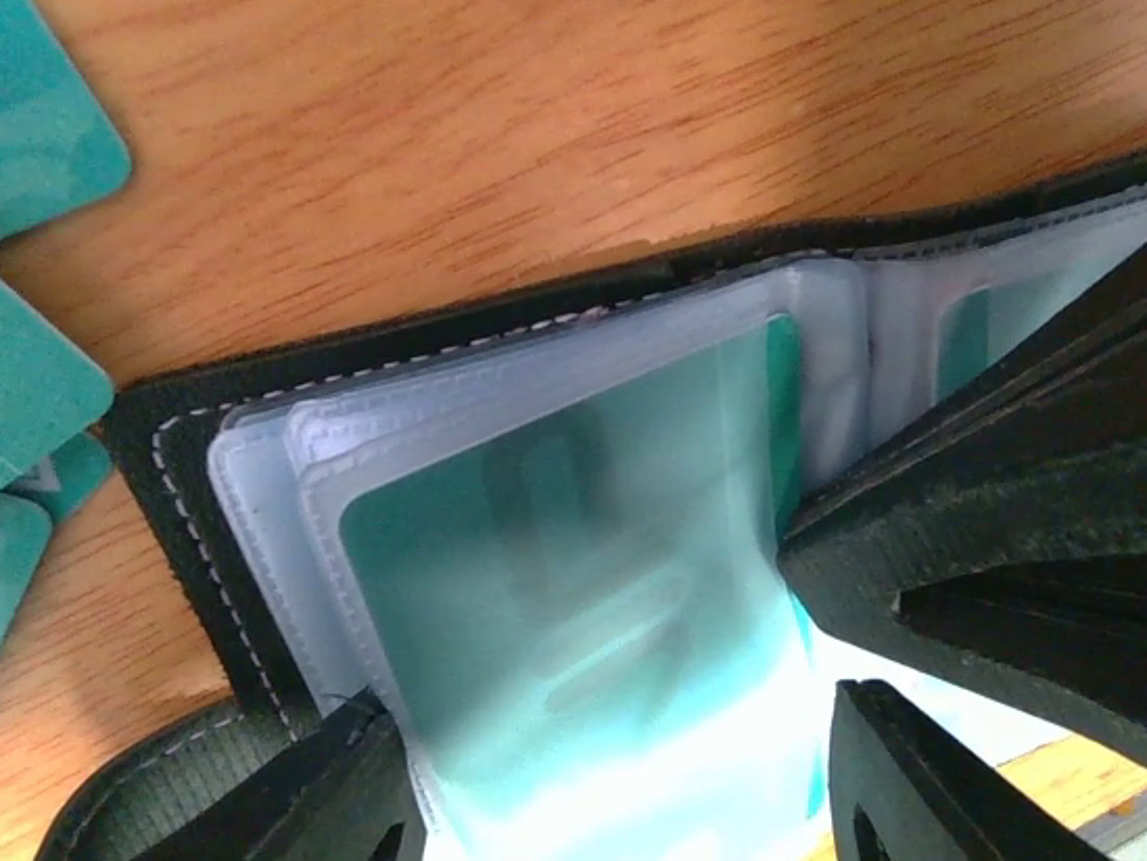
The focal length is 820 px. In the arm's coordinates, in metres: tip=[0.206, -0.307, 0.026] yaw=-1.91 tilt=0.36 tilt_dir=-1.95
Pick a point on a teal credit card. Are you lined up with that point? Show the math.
Teal credit card: at (571, 563)
Spot straight below the gripper: (617, 692)
Error right in the image ≈ -0.005 m
Error up in the image ≈ 0.020 m
Image right, in the arm's axes = (cos(yaw), sin(yaw)) = (cos(-1.91), sin(-1.91)) = (-0.333, -0.943)
Image up, in the arm's axes = (-sin(yaw), cos(yaw)) = (0.943, -0.333)
Move = error right × image right + error up × image up = -0.005 × (-0.333, -0.943) + 0.020 × (0.943, -0.333) = (0.021, -0.002) m
New position = tip + move = (0.206, -0.307) + (0.021, -0.002) = (0.227, -0.309) m
Distance to move = √(0.021² + (-0.002)²) = 0.021 m
Lined up (within 0.02 m)? 0.021 ≥ 0.02, so no
